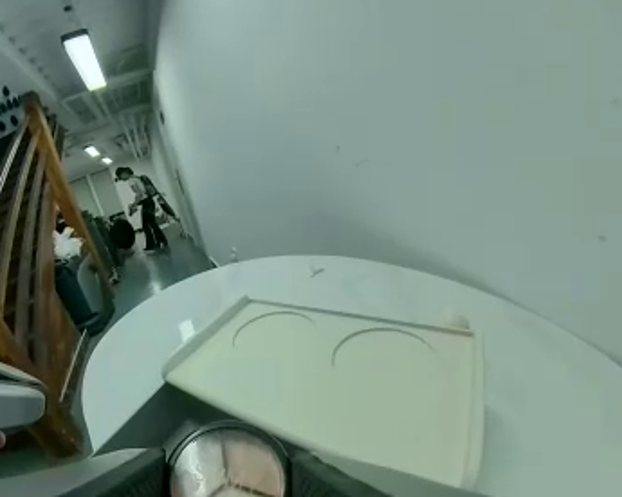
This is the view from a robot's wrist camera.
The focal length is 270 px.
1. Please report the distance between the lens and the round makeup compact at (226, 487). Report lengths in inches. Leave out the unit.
2.7
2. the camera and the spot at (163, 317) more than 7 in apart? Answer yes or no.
Yes.
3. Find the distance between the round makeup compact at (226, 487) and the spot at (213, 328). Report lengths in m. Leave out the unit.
0.202
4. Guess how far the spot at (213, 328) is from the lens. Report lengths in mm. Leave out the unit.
257
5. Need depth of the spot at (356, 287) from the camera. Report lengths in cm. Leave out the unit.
47.2
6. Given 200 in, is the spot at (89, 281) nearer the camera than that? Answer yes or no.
Yes.
